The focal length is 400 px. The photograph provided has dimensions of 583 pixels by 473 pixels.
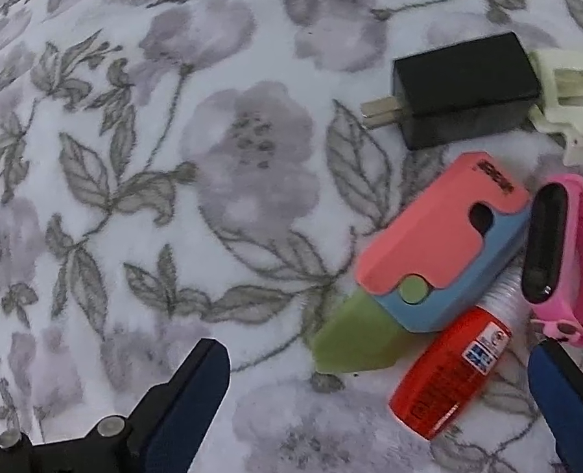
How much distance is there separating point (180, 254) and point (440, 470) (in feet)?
0.477

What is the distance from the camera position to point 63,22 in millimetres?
209

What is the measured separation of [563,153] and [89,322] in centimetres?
24.0

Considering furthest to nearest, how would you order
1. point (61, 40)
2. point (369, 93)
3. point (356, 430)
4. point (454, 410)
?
point (61, 40)
point (369, 93)
point (356, 430)
point (454, 410)

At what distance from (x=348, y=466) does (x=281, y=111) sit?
15.7 cm

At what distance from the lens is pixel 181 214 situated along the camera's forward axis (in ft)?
0.576

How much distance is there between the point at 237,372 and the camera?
0.527ft

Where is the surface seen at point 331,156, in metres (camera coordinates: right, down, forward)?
(0.016, -0.034, 0.168)

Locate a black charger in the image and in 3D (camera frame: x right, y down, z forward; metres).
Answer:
(462,101), at (0.058, -0.048, 0.124)

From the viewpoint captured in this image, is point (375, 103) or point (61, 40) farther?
point (61, 40)

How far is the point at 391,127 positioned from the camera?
0.165m

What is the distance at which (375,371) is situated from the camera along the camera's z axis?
15.1 cm

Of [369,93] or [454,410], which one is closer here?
[454,410]

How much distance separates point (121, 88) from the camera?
0.194 m

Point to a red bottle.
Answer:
(446, 383)

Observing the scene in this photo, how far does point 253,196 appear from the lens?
17.1 centimetres

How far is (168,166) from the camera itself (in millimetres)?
181

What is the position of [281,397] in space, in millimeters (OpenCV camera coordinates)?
(-6, 66, 156)

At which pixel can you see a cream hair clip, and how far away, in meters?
[582,98], 0.132 meters

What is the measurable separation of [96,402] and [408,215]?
0.557 feet

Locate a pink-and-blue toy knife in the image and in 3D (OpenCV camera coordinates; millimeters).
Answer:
[443, 243], at (54, 3, 135)

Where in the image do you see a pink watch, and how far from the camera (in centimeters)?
(566, 263), 11.1 centimeters
